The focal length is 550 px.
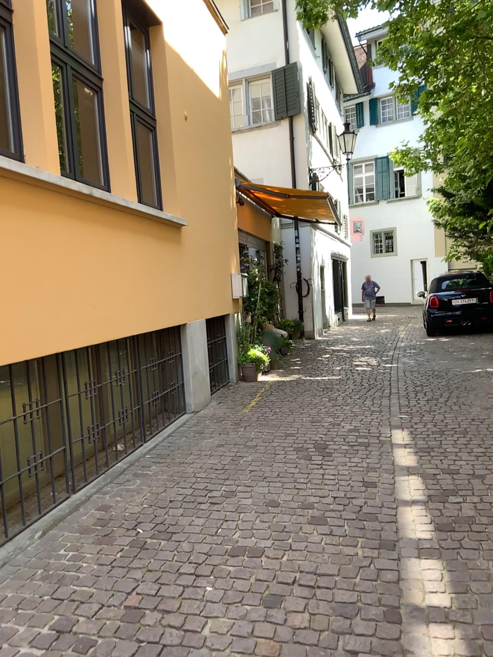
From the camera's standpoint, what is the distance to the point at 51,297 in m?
3.30

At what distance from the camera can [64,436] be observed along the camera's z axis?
3.60 meters

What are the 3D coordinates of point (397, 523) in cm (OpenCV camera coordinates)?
(84, 110, 305)

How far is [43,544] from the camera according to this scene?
9.69 feet

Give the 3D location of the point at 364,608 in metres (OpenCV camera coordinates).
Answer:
(0.49, 1.19, 2.30)

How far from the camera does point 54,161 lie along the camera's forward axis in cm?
344

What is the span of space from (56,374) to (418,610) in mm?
2429

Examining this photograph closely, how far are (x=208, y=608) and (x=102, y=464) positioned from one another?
2037 millimetres

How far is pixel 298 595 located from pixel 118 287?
2661mm

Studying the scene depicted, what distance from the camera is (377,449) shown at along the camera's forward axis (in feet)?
14.3

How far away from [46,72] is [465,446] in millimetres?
3961

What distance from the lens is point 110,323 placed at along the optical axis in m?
4.07

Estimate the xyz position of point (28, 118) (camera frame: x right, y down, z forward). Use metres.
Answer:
(-1.33, -1.26, 3.31)

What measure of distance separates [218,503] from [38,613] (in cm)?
130

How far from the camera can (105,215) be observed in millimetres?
4082

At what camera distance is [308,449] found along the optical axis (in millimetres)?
4438

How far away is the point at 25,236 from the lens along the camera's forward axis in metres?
3.09

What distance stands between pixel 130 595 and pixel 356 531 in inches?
49.0
